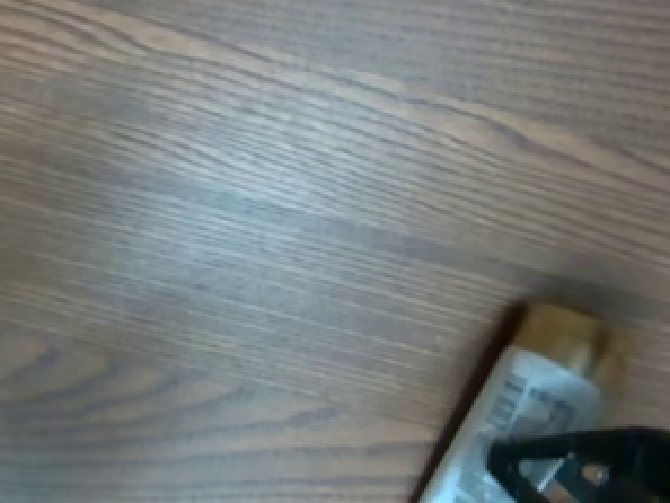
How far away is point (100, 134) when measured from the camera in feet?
1.087

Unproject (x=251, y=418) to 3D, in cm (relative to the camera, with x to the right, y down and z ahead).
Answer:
(-4.1, 8.1, 35.6)

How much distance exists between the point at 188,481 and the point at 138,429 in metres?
0.036

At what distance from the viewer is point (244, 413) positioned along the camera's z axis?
35.5 cm

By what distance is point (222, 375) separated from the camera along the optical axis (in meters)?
0.351

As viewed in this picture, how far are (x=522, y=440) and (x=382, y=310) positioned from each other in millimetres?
86

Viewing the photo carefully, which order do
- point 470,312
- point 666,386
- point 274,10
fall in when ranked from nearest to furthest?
point 274,10 → point 470,312 → point 666,386

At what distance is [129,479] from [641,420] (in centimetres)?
26.6

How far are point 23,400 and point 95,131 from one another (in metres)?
0.132

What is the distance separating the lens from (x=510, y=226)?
1.281 ft

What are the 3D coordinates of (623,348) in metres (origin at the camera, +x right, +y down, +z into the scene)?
(0.142, 0.049, 0.403)

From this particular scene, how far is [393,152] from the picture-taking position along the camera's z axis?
37.2cm

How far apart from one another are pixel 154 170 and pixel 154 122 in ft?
0.073

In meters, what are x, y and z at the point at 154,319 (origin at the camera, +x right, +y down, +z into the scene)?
(-0.086, 0.032, 0.341)

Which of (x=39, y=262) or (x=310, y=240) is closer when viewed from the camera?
(x=39, y=262)

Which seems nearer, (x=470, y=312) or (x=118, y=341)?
(x=118, y=341)

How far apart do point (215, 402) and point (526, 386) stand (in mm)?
147

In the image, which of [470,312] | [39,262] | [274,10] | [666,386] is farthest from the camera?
[666,386]

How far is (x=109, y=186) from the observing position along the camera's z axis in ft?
1.093

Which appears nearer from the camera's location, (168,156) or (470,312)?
(168,156)

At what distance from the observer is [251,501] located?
1.172ft

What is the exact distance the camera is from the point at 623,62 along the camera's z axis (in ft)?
1.329

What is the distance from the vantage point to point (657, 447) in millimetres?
281
